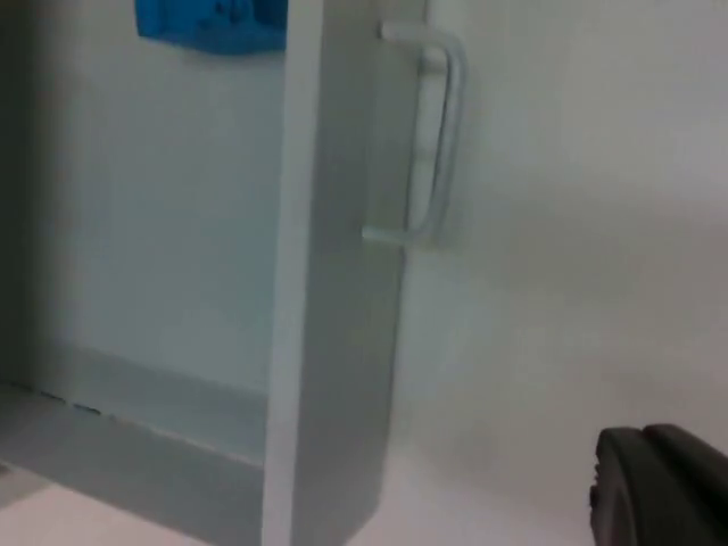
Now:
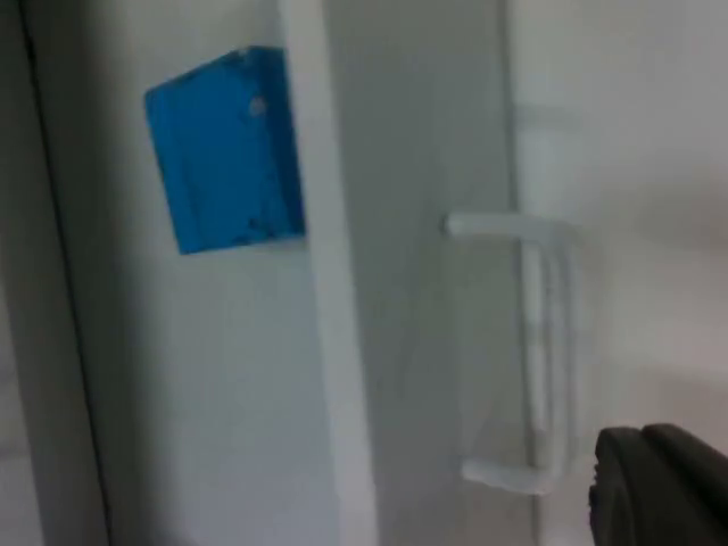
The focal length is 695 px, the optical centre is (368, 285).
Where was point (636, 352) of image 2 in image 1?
[497, 166]
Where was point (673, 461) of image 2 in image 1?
on the gripper
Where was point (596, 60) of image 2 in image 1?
out of view
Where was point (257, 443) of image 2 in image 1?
[164, 251]
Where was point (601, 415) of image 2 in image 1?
[465, 215]
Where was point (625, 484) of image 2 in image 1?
on the gripper
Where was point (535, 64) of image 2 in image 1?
out of view
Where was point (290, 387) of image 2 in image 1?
[204, 201]
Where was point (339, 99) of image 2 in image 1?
out of view
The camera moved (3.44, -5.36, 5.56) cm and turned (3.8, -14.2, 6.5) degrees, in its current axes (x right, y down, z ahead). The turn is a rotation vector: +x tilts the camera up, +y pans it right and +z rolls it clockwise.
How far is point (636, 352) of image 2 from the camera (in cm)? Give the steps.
Match in image 1: (497, 166)
Lens distortion: small
Corrected for the turn = (497, 166) rotated by (-3.8, 14.2, -6.5) degrees = (672, 181)
Parallax in y = 181 - 352 = -171 px
Pixels from centre = 181 - 285 = -104 px
Depth = (focal length * move down - pixels from centre * move ahead) / parallax = (695 * (-5.36) - (-104) * 5.56) / (-171) = (-3725.2 - (-578.24)) / (-171) = -3146.96 / (-171) = 18.4 cm
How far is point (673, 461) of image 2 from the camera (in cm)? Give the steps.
Match in image 1: it moves with the camera, so can't triangulate
Estimated depth: about 10.2 cm
